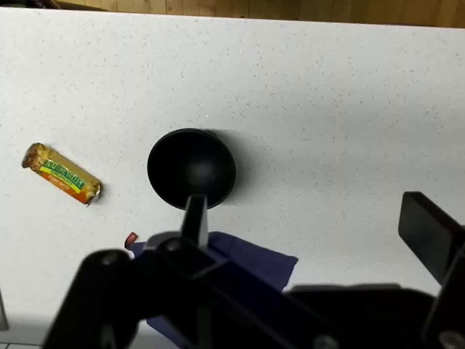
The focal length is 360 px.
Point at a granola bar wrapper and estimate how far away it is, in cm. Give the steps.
Location: (58, 170)
Endpoints: (55, 185), (70, 160)
Span in the image = sqrt((70 - 55)^2 + (185 - 160)^2) = 29 px
True span ≈ 4.3 cm
Depth = focal length * true span / span in the image = 360 * 4.3 / 29 = 53.4 cm
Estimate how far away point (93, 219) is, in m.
0.602
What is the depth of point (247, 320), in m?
0.079
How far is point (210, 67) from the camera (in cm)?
49.2
